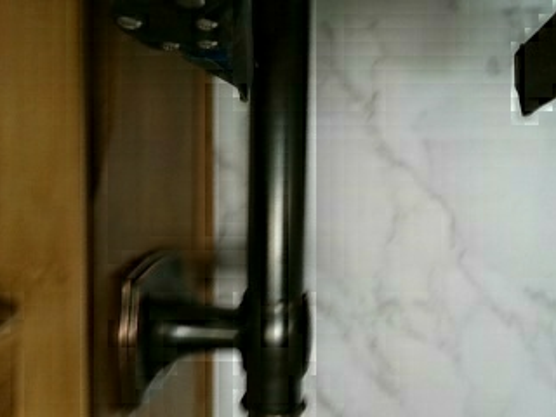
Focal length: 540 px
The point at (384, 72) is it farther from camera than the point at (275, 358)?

Yes

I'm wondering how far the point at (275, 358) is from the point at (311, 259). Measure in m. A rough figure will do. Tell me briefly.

roughly 0.09 meters

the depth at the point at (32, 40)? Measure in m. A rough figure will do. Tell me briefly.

About 0.15 meters.

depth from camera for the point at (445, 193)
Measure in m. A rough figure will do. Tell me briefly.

It's about 0.25 meters away.

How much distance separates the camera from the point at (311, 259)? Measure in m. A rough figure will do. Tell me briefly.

Roughly 0.27 meters from the viewpoint.

